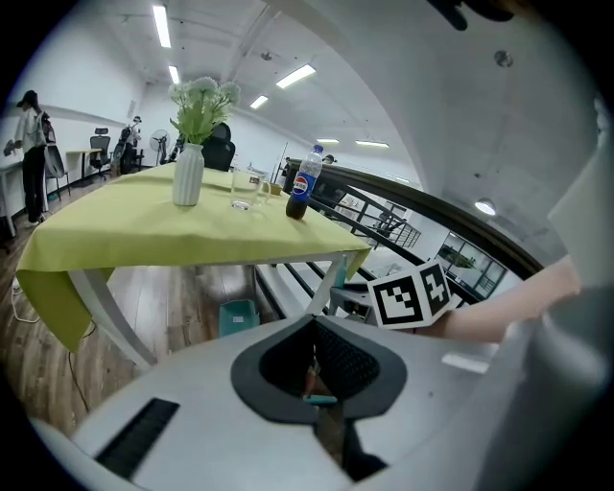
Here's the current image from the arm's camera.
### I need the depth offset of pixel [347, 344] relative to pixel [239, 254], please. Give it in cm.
roughly -14.9 cm

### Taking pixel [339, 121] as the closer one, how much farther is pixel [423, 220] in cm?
roughly 129.8 cm

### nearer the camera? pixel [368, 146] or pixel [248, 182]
pixel [248, 182]

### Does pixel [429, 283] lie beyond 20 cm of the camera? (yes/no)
no

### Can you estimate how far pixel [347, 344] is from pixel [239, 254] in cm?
roughly 20.3 cm

